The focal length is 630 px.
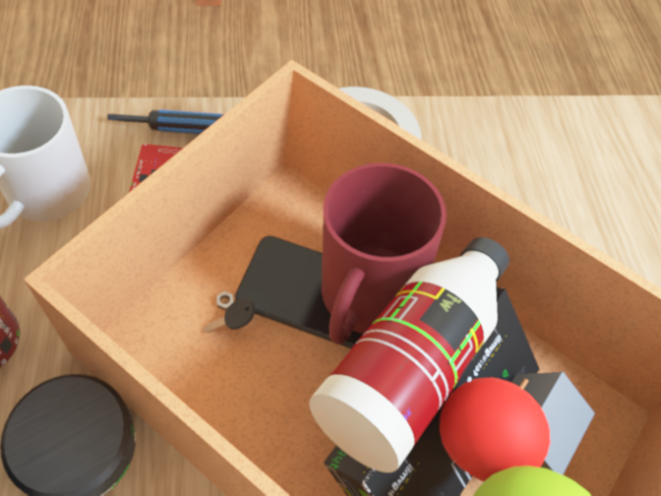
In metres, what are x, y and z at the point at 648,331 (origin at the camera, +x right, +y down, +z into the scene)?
(0.216, 0.057, 0.446)

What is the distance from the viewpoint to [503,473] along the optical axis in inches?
13.24

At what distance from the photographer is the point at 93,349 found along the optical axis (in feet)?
1.244

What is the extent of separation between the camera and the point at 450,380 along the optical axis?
364 mm

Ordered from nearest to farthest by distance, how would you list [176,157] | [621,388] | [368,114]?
[176,157] → [368,114] → [621,388]

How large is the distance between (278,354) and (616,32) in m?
1.600

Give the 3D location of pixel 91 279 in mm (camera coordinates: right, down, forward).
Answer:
(-164, 22, 424)

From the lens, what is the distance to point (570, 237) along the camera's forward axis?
437 mm

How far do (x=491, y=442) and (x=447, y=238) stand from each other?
197mm

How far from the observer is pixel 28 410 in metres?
0.415

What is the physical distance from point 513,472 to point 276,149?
332 millimetres

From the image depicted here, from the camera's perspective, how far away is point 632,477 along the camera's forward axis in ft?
1.475

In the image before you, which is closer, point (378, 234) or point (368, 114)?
point (368, 114)

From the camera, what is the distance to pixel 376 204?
48.5cm

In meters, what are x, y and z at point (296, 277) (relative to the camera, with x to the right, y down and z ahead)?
(-0.028, 0.024, 0.520)

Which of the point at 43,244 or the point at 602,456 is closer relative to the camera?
the point at 602,456

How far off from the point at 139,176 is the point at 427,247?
0.952 ft

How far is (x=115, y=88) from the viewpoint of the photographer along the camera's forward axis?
1426 millimetres

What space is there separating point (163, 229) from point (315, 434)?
189 mm

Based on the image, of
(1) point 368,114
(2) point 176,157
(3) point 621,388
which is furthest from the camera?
(3) point 621,388

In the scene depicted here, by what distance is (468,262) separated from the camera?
40.8 cm

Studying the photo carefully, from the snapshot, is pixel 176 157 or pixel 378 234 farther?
pixel 378 234

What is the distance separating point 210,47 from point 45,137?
106.1 centimetres
